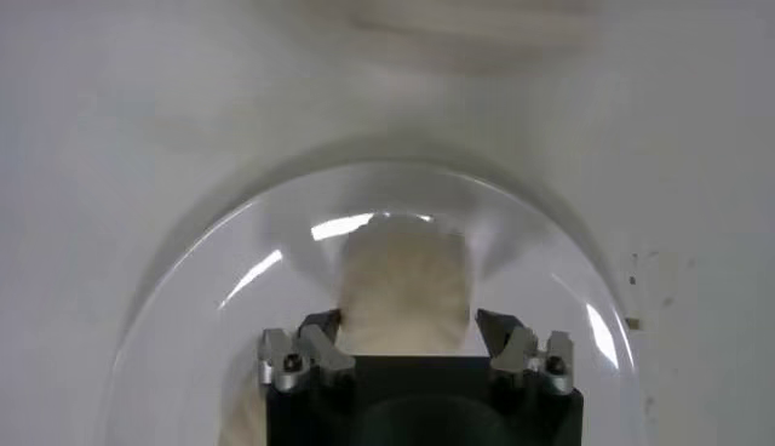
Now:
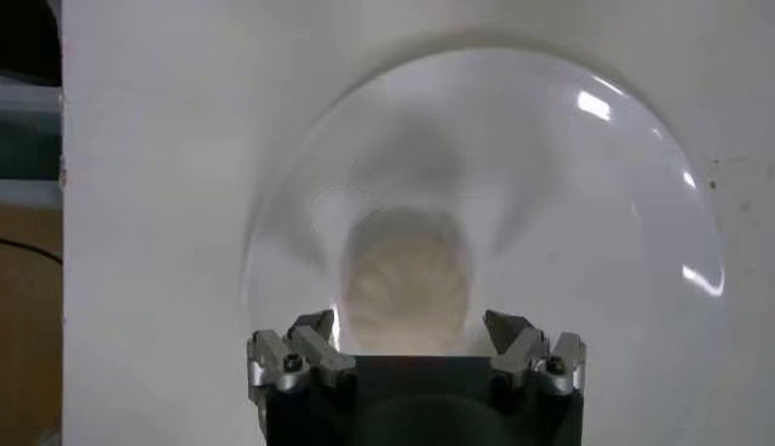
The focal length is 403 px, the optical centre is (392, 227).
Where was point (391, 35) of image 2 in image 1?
[275, 143]
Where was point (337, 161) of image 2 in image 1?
[210, 287]
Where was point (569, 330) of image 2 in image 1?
hidden
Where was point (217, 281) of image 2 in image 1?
[87, 415]
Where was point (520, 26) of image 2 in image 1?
[413, 126]
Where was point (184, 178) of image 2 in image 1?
[49, 305]
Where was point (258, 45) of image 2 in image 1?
[131, 160]
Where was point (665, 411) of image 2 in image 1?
out of view
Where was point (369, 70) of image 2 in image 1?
[253, 181]
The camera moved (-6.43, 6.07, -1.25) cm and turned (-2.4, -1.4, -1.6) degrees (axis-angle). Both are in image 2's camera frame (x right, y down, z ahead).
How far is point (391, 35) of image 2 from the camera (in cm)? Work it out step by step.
Match in image 1: (275, 143)
Lens distortion: small
Corrected for the turn = (275, 143) rotated by (2.4, 1.4, 1.6) degrees = (287, 123)
Shift in x = 287 - 391 = -104 px
Pixels from centre = 287 - 392 = -105 px
Depth = (focal length * move right - pixels from centre * move ahead) / shift = (403 * (-6.43) - (-105) * (-1.25)) / (-104) = (-2591.29 - 131.25) / (-104) = -2722.54 / (-104) = 26.2 cm
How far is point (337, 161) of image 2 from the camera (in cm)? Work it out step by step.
Match in image 1: (210, 287)
Lens distortion: small
Corrected for the turn = (210, 287) rotated by (2.4, 1.4, 1.6) degrees = (221, 264)
Shift in x = 221 - 337 = -116 px
Pixels from centre = 221 - 392 = -171 px
Depth = (focal length * move right - pixels from centre * move ahead) / shift = (403 * (-6.43) - (-171) * (-1.25)) / (-116) = (-2591.29 - 213.75) / (-116) = -2805.04 / (-116) = 24.2 cm
